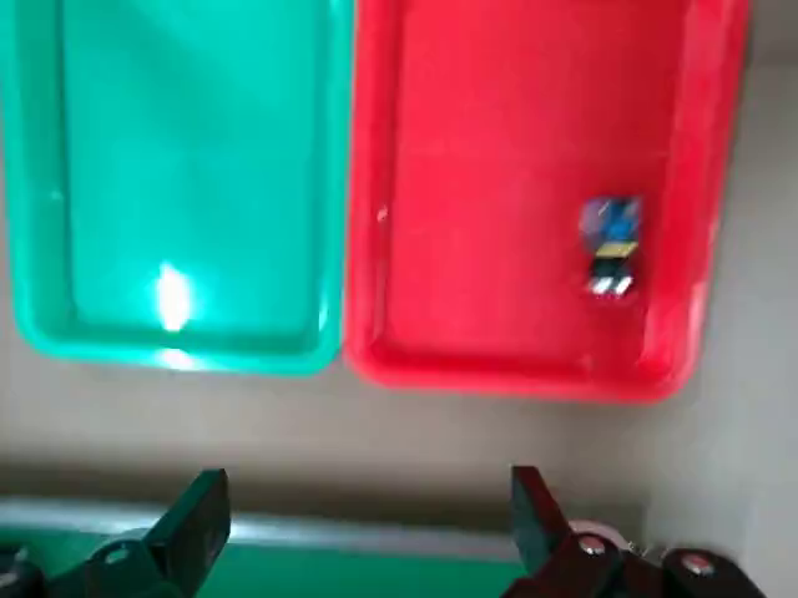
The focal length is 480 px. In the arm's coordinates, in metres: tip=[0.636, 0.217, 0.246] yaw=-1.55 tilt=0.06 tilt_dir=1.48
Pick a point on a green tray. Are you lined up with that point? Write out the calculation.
Green tray: at (176, 130)
Going straight down, the gripper lands at: (408, 336)
Error right in the image: about -0.183 m
Error up in the image: about 0.166 m
Image right, in the arm's axes = (cos(yaw), sin(yaw)) = (cos(-1.55), sin(-1.55)) = (0.021, -1.000)
Image up, in the arm's axes = (-sin(yaw), cos(yaw)) = (1.000, 0.021)
Move = error right * image right + error up * image up = -0.183 * (0.021, -1.000) + 0.166 * (1.000, 0.021) = (0.162, 0.186) m
Target = tip + move = (0.636, 0.217) + (0.162, 0.186) = (0.798, 0.403) m
Length of the move = sqrt(0.162^2 + 0.186^2) = 0.247 m
Lined up (within 0.02 m)? 0.247 >= 0.02, so no
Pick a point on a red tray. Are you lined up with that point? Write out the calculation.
Red tray: at (505, 112)
Going straight down, the gripper lands at: (408, 336)
Error right in the image: about 0.076 m
Error up in the image: about 0.172 m
Image right, in the arm's axes = (cos(yaw), sin(yaw)) = (cos(-1.55), sin(-1.55)) = (0.021, -1.000)
Image up, in the arm's axes = (-sin(yaw), cos(yaw)) = (1.000, 0.021)
Move = error right * image right + error up * image up = 0.076 * (0.021, -1.000) + 0.172 * (1.000, 0.021) = (0.174, -0.072) m
Target = tip + move = (0.636, 0.217) + (0.174, -0.072) = (0.810, 0.145) m
Length of the move = sqrt(0.174^2 + (-0.072)^2) = 0.188 m
Lined up (within 0.02 m)? 0.188 >= 0.02, so no
